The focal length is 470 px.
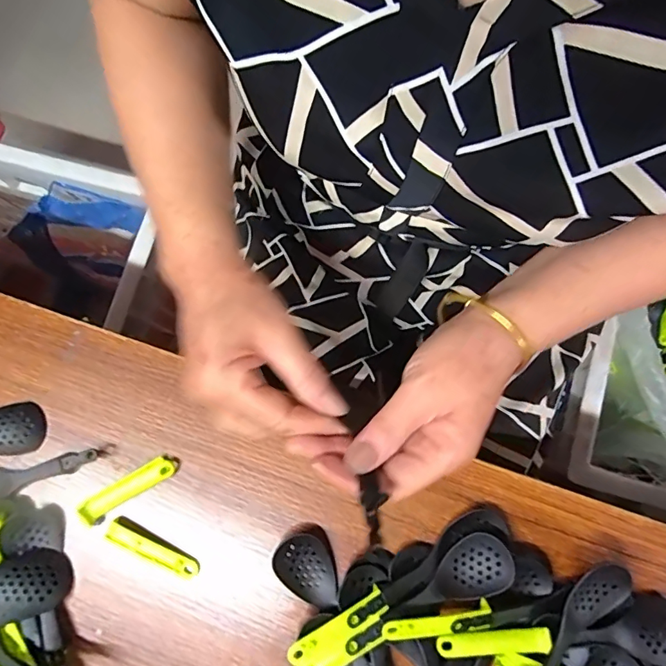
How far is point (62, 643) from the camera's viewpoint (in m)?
0.344

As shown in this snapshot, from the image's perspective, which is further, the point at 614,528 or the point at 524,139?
the point at 614,528

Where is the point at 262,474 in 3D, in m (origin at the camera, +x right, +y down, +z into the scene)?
(-0.056, 0.112, 0.373)

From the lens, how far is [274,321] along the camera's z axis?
0.936 ft

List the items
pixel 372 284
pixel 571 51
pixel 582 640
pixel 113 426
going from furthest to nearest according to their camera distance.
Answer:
pixel 372 284 > pixel 113 426 > pixel 582 640 > pixel 571 51

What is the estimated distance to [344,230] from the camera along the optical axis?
420 millimetres

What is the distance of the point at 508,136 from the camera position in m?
0.221

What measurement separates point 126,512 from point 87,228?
20.70 inches

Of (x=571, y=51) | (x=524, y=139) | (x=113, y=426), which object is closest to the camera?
(x=571, y=51)

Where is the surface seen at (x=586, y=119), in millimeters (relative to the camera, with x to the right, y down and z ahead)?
(111, -93, 205)

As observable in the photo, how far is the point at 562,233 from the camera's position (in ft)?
0.852

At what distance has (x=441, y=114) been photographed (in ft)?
0.716

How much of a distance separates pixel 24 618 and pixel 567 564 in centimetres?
40.3

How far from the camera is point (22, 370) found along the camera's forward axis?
390 millimetres

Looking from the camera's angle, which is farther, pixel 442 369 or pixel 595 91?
pixel 442 369

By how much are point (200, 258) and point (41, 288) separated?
1059mm

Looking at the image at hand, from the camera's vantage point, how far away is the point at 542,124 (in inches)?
8.47

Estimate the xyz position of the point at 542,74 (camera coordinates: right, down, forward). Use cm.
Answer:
(9.0, -11.1, 20.2)

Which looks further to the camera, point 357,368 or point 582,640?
point 357,368

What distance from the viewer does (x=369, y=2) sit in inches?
7.82

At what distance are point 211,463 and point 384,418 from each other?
0.168m

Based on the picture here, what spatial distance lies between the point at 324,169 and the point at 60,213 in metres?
0.605
